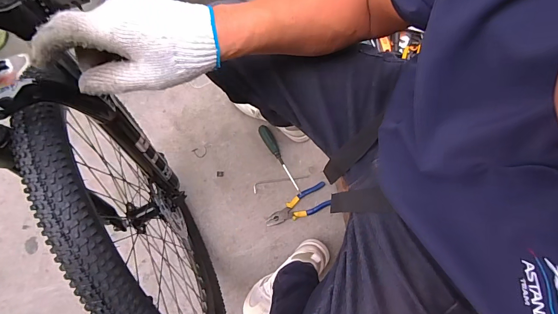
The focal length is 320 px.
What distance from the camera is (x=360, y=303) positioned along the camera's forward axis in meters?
0.393

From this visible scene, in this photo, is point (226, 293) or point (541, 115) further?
point (226, 293)

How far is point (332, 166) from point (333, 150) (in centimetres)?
3.2

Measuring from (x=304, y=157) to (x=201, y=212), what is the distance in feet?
1.100

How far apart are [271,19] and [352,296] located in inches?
13.59

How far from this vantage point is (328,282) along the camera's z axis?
1.462 feet

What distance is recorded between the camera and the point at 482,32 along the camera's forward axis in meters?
0.226

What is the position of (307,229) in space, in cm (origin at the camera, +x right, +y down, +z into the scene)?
(7.9, 20.1, 87.1)

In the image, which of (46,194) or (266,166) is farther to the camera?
(266,166)

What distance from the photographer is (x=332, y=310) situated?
0.394 m

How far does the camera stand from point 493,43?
22.2cm

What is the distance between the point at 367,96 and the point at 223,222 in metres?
0.567

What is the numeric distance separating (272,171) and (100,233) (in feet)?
2.019

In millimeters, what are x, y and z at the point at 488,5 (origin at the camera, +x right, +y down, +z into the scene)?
(142, -103, 214)

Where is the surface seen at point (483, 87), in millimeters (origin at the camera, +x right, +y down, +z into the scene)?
(154, -53, 239)

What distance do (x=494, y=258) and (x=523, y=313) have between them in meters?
0.046

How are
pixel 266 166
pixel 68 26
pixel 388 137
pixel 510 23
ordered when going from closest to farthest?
pixel 510 23, pixel 68 26, pixel 388 137, pixel 266 166

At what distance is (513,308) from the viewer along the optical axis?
267 mm

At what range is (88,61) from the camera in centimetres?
30.2

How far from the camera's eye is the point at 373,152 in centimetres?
46.4

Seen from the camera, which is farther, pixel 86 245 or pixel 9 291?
pixel 9 291

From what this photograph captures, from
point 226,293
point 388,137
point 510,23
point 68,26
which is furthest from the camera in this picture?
point 226,293

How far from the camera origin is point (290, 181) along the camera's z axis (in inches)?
35.52
